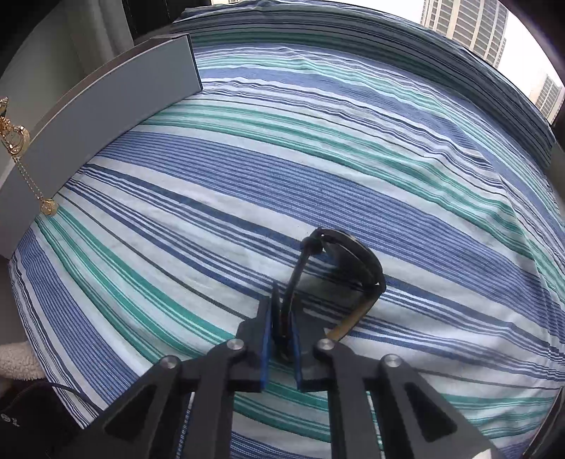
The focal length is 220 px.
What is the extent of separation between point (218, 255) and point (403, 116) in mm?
273

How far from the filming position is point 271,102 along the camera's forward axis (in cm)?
22.0

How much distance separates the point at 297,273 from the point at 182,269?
0.263 feet

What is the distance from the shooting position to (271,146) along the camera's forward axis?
0.186 metres

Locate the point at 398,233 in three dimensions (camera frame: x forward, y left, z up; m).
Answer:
(0.144, -0.088, 0.007)

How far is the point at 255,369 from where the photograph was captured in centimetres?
7.0

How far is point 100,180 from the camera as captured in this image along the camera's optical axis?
0.187m

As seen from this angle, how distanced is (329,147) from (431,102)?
26.1 cm

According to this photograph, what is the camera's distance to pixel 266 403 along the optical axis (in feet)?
0.341

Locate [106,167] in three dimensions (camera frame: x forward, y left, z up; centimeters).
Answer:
(19.5, 21.9, 9.7)

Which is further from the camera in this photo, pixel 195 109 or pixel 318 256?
pixel 195 109

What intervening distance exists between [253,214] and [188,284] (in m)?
0.067

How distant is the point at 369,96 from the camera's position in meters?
0.228

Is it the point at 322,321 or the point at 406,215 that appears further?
the point at 406,215

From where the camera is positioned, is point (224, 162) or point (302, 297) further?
point (224, 162)

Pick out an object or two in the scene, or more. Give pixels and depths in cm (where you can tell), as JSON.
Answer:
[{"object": "gold necklace", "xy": [16, 136]}, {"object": "black watch", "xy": [350, 254], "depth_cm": 11.1}]

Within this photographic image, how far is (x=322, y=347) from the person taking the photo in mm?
76

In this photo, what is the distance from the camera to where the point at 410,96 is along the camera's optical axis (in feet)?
0.787
